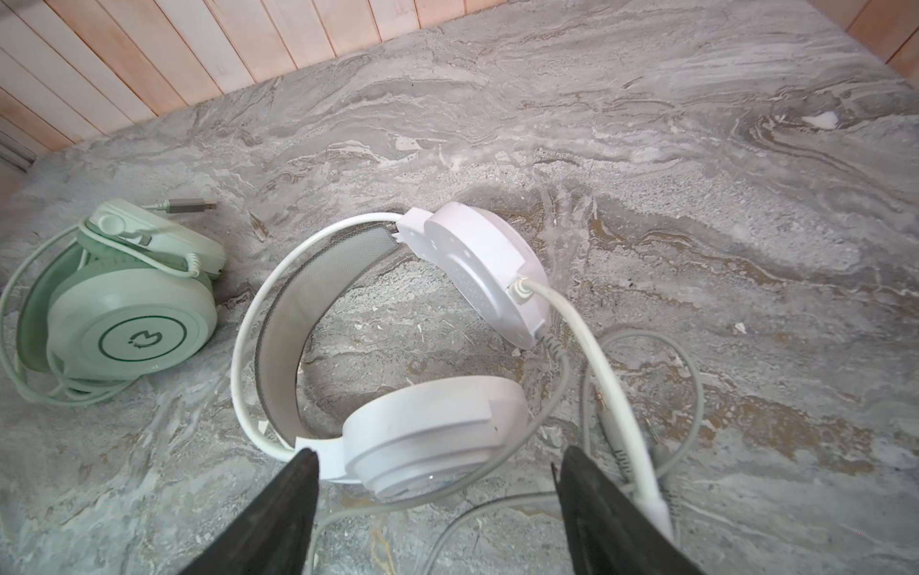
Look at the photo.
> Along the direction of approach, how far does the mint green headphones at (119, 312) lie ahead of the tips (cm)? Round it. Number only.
14
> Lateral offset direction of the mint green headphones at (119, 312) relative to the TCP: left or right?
left
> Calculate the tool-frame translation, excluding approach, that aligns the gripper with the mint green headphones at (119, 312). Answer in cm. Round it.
23 left / 4 down
